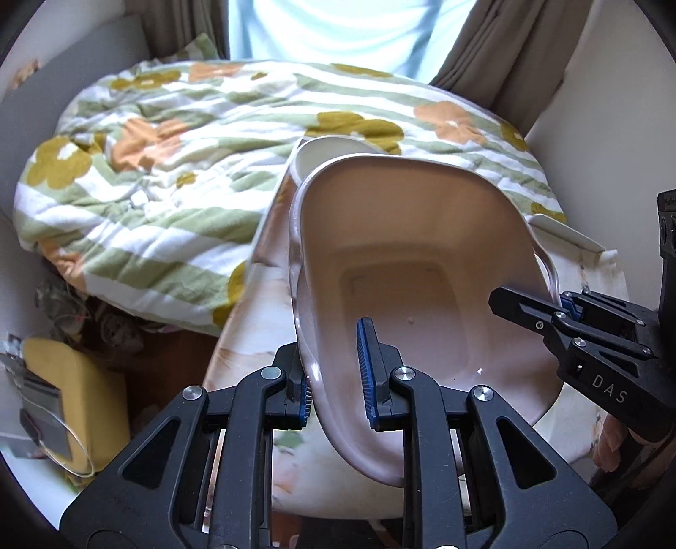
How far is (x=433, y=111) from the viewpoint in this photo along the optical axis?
76.8 cm

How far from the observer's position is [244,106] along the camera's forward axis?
646 mm

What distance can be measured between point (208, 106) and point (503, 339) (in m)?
0.85

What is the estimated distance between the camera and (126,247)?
1.272ft

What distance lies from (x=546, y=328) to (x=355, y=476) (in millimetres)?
181

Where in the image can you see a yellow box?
[80, 401]

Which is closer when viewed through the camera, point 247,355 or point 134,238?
point 247,355

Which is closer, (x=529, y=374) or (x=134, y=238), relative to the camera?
(x=529, y=374)

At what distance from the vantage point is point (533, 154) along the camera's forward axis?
0.93m

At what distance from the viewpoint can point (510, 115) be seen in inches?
37.45

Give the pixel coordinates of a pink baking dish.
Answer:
(406,270)

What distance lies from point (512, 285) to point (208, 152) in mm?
644

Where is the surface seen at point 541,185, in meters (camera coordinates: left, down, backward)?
(-0.738, -0.269, -0.709)

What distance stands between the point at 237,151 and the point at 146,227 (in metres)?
0.28

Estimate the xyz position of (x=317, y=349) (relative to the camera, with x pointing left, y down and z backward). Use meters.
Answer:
(0.007, 0.031, -0.087)

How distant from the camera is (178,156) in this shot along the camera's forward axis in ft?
1.71

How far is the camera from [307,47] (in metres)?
0.96

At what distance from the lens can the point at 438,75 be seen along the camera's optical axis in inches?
36.41

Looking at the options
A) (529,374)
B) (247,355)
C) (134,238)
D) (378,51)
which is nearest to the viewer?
(529,374)
